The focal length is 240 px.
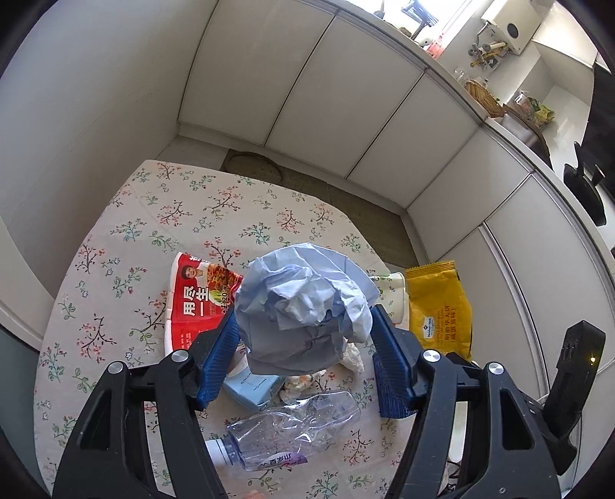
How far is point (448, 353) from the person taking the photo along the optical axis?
0.601ft

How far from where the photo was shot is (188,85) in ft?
2.16

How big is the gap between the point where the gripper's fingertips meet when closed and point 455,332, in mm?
162

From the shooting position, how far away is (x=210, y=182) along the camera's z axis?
38.7cm

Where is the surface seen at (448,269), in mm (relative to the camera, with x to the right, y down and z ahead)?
(149, 19, 218)

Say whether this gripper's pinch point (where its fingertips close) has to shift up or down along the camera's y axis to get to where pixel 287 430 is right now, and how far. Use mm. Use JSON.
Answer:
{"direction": "down", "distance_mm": 160}

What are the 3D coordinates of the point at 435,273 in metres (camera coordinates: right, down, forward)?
(0.137, 0.024, 0.228)

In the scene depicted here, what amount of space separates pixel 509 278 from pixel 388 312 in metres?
0.62

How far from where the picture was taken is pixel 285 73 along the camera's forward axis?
672mm

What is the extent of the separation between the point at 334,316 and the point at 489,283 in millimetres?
886

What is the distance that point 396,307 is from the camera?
1.183 feet

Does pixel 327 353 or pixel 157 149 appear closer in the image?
pixel 327 353

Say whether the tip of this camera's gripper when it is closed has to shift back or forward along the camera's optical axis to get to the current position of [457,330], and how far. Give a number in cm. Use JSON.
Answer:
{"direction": "forward", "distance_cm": 5.7}

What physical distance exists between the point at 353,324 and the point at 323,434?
25.2 centimetres

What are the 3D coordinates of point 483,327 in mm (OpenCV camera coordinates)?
(633, 274, 648)

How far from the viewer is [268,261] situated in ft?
0.32

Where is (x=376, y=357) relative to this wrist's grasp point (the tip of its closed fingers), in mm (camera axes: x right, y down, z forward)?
(107, 130, 199)

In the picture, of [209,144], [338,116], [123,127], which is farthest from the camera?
[209,144]

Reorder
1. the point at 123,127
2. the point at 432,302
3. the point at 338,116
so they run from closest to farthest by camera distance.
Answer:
the point at 432,302, the point at 123,127, the point at 338,116

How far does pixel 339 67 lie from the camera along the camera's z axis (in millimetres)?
658

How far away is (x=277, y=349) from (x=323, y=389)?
0.23m

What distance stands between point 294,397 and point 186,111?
101.2 cm

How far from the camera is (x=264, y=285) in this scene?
0.09 metres

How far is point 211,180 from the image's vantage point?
0.39m

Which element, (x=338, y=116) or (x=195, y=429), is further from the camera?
(x=338, y=116)

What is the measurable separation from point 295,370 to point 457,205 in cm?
107.1
